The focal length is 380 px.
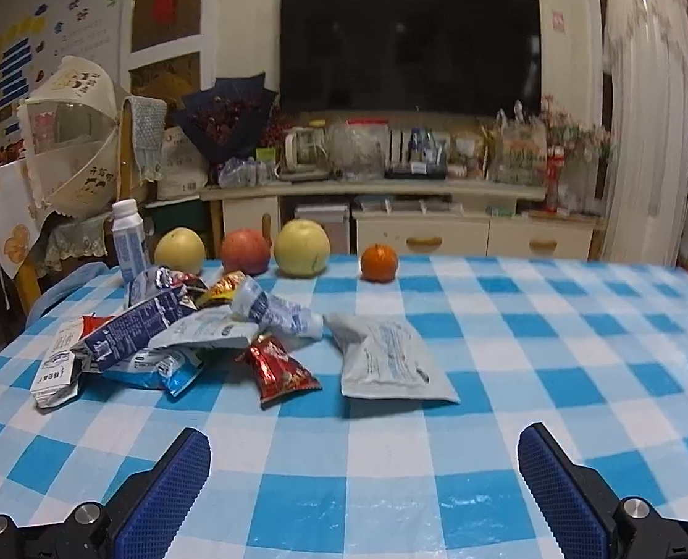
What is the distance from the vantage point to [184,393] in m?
0.304

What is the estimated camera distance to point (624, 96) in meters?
1.289

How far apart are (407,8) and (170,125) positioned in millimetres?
1246

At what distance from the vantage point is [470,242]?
1544 mm

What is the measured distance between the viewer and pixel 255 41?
154.2 cm

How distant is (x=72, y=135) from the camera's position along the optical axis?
1.402m

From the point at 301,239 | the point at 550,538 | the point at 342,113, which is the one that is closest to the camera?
the point at 550,538

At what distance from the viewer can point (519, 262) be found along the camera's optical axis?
0.585m

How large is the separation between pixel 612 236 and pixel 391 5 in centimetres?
150.0

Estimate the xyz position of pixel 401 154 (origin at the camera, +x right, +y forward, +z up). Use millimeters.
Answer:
(263, 1714, 592)

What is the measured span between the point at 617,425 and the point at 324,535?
0.243m

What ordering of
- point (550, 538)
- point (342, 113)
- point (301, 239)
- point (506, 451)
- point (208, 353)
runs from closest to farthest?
point (550, 538) < point (506, 451) < point (208, 353) < point (301, 239) < point (342, 113)

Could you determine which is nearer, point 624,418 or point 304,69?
point 624,418

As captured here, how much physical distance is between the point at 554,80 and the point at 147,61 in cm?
205.9

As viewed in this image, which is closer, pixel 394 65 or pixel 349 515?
pixel 349 515

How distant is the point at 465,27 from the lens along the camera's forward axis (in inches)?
56.67

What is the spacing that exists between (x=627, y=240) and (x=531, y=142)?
2.141 ft

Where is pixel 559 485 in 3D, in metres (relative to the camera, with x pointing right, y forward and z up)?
(0.052, 0.072, -0.049)

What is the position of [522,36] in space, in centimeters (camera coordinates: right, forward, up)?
(82.9, 142.6, 122.1)

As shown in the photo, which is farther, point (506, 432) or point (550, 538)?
point (506, 432)

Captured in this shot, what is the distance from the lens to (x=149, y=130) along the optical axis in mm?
1416

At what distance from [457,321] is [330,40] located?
5.247 ft

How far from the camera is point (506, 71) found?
1.506m
